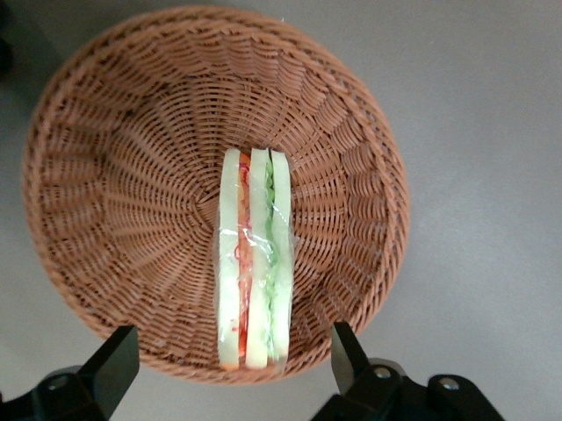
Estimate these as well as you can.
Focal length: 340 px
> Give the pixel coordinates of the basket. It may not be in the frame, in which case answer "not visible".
(132, 175)
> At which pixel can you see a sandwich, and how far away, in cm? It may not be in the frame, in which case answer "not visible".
(253, 263), 21.7 cm
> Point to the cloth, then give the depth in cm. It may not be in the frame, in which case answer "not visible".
not visible
